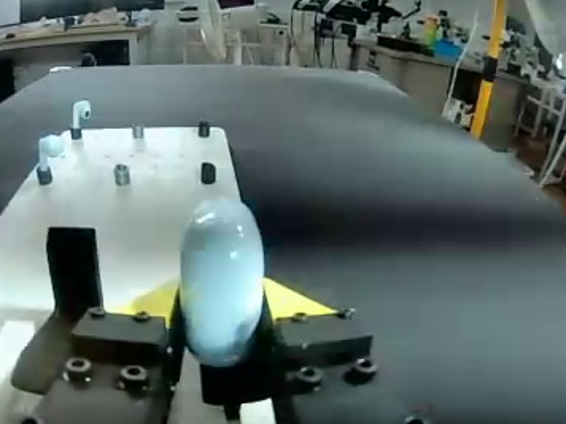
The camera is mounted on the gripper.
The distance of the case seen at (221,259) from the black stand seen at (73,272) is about 6.3 cm.
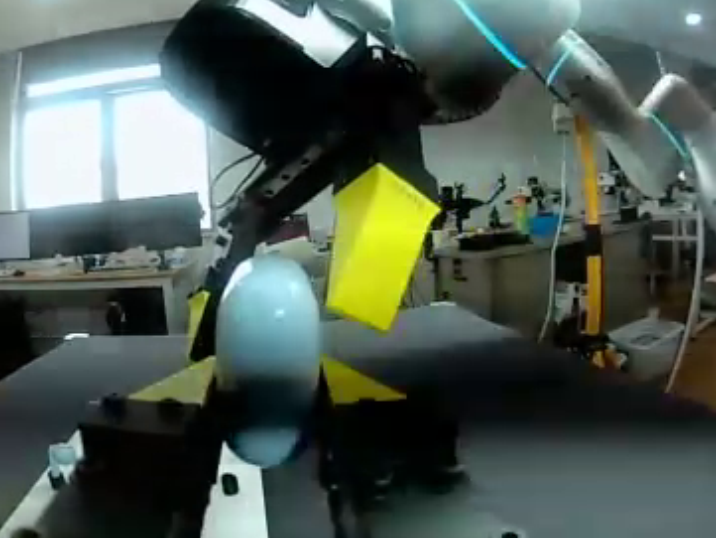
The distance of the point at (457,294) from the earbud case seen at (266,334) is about 169.6 cm.
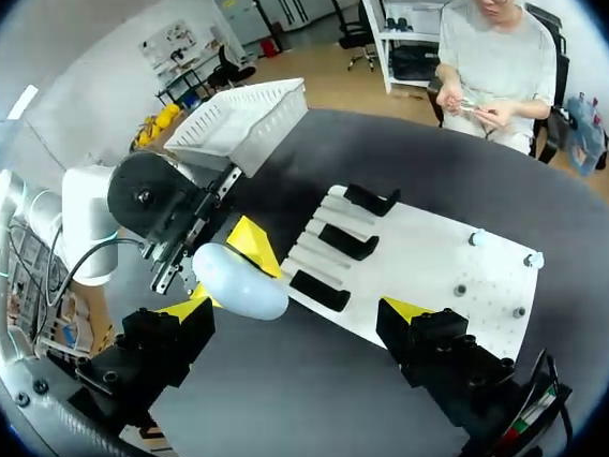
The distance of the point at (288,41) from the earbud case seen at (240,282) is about 483.5 cm.
